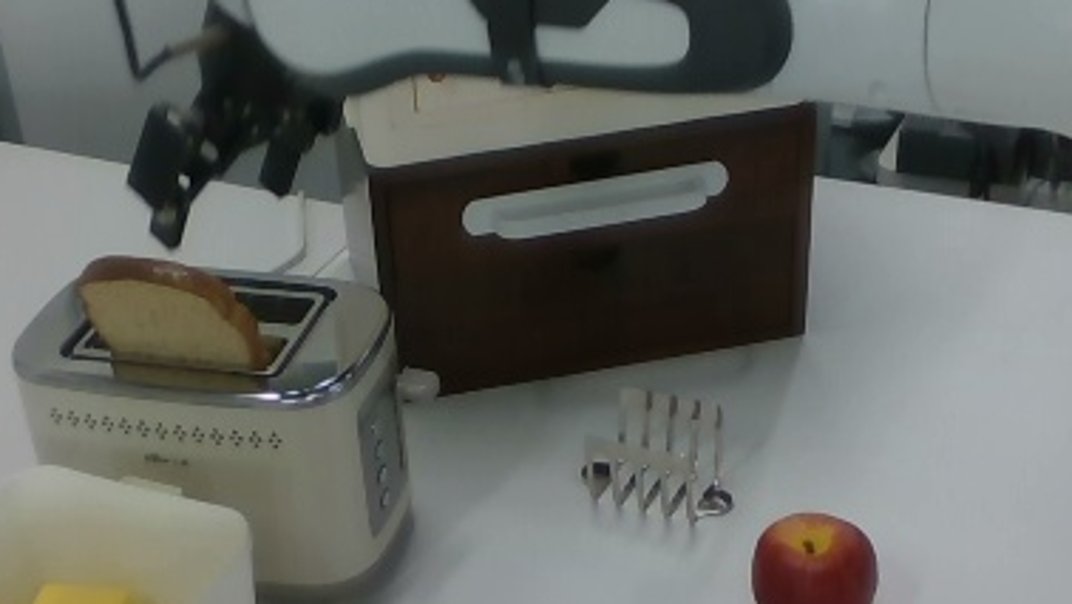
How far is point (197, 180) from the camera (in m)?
0.983
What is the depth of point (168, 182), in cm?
96.2
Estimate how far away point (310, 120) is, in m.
1.056
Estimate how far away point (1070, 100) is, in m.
0.645
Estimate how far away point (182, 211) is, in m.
0.999
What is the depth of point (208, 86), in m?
0.954
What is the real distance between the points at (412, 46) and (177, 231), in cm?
30.6
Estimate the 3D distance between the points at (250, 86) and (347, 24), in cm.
20.1
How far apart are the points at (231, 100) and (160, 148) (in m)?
0.049
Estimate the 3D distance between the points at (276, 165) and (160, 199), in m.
0.121
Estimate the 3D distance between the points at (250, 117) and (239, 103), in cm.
1.9
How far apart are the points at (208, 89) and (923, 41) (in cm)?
42.7
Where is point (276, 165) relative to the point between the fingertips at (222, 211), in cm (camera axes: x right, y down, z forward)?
3.2, -2.9, 1.5
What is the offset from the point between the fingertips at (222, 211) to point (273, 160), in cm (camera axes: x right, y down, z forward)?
3.0, -3.3, 1.4
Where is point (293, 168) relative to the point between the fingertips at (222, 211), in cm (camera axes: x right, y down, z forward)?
4.3, -2.7, 0.6
